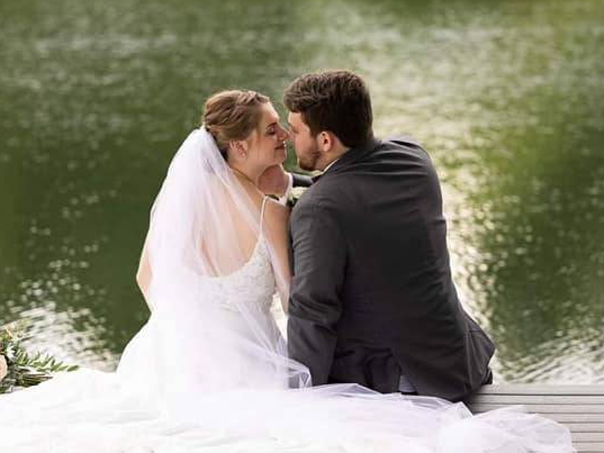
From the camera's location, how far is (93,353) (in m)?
8.17

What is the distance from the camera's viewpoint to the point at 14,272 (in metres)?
9.71

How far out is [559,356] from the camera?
826cm

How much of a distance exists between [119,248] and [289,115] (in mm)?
5795

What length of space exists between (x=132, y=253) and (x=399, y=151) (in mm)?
5655

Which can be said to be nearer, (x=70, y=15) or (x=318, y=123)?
(x=318, y=123)

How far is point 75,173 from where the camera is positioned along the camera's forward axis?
12905 mm

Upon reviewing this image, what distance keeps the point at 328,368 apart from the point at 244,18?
65.5 feet

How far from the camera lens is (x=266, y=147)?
16.7 ft

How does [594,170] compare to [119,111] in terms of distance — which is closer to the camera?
[594,170]

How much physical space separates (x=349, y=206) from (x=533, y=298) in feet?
15.9

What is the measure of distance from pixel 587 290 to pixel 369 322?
16.2ft

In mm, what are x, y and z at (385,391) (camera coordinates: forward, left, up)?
(4959, -326, -646)

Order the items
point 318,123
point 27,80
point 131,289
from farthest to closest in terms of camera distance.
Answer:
point 27,80, point 131,289, point 318,123

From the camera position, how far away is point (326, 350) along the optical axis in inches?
193

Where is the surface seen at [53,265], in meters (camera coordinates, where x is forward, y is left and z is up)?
(9.84, 1.93, -0.30)

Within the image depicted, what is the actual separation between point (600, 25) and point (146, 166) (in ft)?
43.5

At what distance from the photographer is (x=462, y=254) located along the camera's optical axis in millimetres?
10172

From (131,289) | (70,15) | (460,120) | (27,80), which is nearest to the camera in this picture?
(131,289)

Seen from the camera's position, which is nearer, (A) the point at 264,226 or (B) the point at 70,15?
(A) the point at 264,226

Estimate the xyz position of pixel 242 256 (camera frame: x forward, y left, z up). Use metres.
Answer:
(5.10, 0.24, -0.12)

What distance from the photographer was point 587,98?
17064 millimetres

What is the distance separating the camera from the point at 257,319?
16.5 ft
